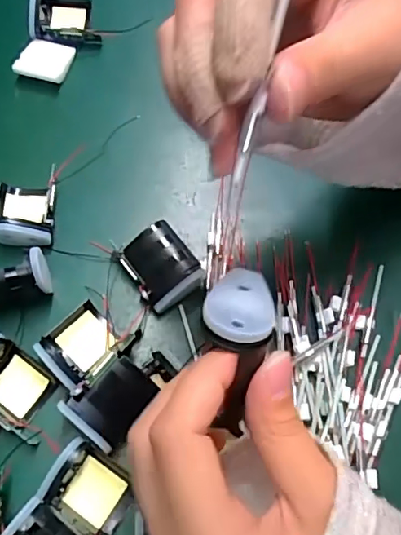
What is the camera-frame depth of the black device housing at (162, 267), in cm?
29.2
